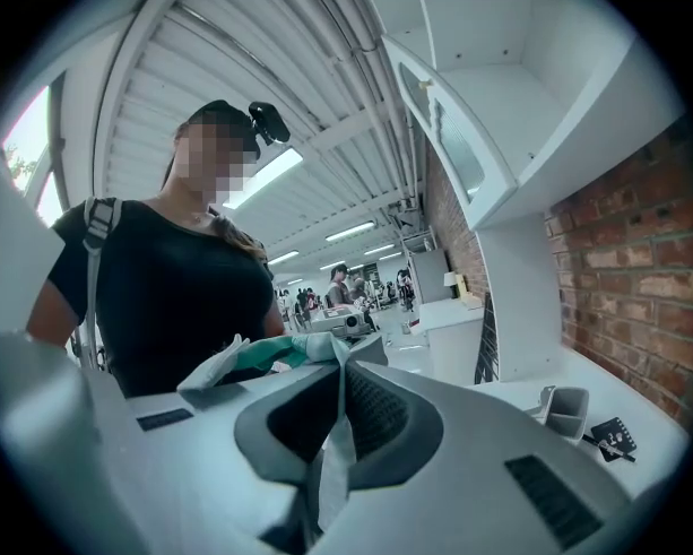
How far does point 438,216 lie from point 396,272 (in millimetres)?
1747

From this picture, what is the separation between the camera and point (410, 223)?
371.2 centimetres

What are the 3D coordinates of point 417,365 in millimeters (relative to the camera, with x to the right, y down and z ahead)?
(1002, 1239, 2143)

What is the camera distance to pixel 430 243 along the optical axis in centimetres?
288.6

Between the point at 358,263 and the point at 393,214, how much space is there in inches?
54.65

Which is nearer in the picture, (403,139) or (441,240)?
(403,139)

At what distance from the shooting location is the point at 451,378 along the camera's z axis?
1.185m

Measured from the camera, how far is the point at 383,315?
395.9cm

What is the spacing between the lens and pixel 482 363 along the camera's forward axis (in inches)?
37.20

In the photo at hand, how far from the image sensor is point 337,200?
3.083 m

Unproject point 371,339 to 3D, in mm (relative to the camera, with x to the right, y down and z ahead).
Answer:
(33, 82, 217)

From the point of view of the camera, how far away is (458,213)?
137.3 centimetres

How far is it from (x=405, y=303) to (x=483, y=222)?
3595mm

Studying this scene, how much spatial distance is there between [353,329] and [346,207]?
3.472m

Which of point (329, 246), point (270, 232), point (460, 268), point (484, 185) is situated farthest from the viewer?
point (329, 246)

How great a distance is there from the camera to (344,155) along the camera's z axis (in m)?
2.005

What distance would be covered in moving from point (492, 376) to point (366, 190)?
10.478 feet

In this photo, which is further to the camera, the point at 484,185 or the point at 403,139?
the point at 403,139

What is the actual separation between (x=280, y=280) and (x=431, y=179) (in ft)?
12.463

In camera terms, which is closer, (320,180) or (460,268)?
(460,268)

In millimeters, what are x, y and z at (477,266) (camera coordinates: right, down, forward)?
(1128, -98, 1261)

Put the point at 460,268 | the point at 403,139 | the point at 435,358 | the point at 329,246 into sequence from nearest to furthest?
1. the point at 435,358
2. the point at 403,139
3. the point at 460,268
4. the point at 329,246

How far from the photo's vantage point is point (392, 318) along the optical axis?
384.7cm
